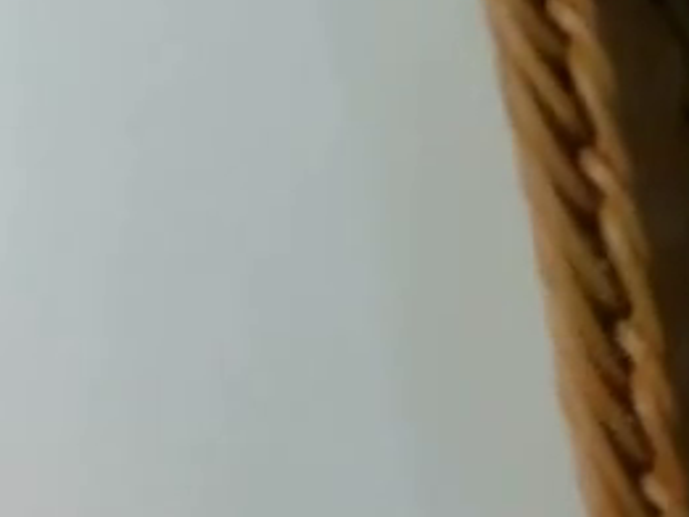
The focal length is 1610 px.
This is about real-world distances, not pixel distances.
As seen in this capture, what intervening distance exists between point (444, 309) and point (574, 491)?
0.04 meters

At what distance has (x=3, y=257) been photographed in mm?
303

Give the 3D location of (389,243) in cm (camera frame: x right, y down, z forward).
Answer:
(0.8, -0.3, 29.6)

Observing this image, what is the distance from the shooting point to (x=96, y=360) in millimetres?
298

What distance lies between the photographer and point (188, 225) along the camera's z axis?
300 millimetres

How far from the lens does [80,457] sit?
0.30 meters

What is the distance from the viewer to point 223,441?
294 mm

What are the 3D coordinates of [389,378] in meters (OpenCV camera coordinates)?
(0.008, 0.022, 0.292)

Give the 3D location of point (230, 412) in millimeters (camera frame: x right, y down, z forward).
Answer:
(-21, 28, 294)

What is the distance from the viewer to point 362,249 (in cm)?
29.6

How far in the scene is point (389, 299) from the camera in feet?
0.97

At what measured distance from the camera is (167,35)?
0.31 m

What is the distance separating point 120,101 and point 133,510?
7.7 centimetres

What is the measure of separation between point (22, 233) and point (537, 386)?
100 mm

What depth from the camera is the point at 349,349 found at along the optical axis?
0.29 metres
